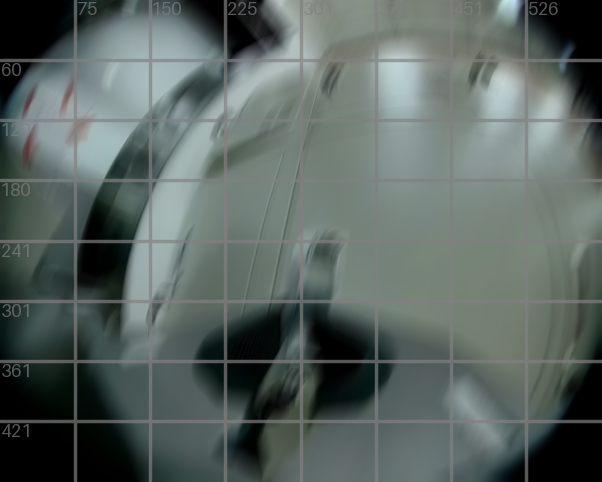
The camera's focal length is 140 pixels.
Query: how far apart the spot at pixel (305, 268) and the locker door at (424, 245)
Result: 9.3 centimetres
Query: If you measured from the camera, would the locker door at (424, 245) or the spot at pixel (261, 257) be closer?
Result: the locker door at (424, 245)
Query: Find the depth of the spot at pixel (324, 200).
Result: 12.9 centimetres
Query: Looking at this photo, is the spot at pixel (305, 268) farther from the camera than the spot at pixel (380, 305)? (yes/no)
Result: yes
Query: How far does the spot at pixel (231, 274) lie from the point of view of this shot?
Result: 15.8 centimetres
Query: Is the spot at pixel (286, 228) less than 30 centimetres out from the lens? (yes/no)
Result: yes
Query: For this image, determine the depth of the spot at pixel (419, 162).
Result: 9.6 centimetres
